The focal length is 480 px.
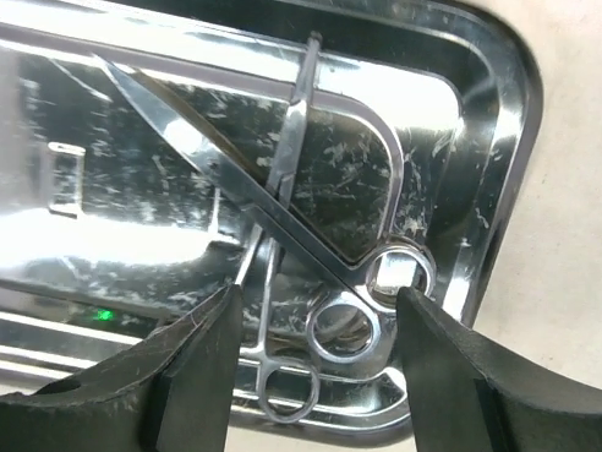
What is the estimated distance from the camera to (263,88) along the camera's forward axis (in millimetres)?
160

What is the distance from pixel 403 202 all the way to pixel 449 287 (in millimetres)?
37

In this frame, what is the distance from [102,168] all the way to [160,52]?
4.5cm

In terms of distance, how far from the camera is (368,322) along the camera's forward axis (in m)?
0.181

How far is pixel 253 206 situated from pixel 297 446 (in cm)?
10.5

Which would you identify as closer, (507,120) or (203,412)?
(203,412)

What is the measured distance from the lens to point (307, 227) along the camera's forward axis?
0.173 m

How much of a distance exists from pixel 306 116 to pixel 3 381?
16.2 centimetres

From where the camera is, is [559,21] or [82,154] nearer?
[559,21]

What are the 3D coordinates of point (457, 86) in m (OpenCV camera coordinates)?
(0.051, -0.046, 0.157)

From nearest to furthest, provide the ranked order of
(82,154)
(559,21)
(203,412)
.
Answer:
(203,412) → (559,21) → (82,154)

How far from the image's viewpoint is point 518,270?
172 mm

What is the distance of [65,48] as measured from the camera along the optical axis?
16.1 centimetres

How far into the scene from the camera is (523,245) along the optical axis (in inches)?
6.68

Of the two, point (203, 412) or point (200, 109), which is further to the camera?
point (200, 109)

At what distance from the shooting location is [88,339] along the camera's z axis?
0.625ft

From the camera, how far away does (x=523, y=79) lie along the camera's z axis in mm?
153

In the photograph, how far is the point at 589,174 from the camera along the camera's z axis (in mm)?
162

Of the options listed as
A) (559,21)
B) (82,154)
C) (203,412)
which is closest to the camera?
(203,412)

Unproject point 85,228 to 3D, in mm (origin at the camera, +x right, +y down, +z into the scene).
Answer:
(-78, 1, 178)

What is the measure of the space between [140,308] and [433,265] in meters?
0.112

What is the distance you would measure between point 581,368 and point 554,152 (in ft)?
0.287

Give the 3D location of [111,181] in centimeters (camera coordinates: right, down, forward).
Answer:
(-6.6, -1.5, 17.2)
